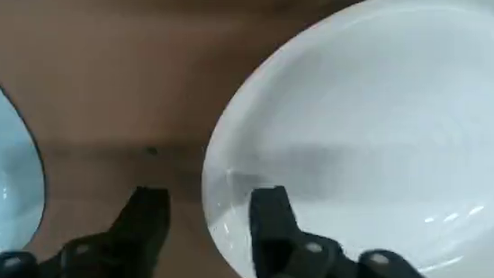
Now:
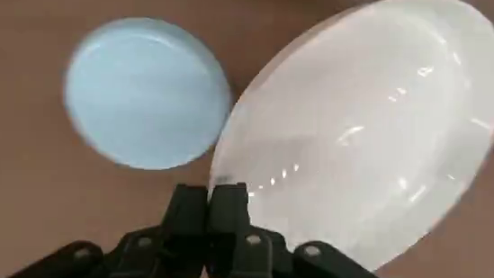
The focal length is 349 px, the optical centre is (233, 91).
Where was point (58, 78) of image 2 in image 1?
out of view
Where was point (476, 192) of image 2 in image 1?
out of view
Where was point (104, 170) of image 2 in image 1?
out of view
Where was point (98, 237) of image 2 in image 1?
out of view
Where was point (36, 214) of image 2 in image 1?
out of view
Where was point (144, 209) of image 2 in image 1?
out of view
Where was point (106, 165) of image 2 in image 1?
out of view
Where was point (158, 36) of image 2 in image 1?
out of view
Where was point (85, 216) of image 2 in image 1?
out of view
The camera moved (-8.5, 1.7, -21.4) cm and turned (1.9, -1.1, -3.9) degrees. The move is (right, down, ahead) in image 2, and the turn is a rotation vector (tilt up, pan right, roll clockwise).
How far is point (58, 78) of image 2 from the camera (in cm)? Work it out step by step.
In image 1: out of view, so can't triangulate
Depth ~ 38.6 cm
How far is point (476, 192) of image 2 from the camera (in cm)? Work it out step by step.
In image 1: out of view, so can't triangulate
Depth ~ 42.3 cm
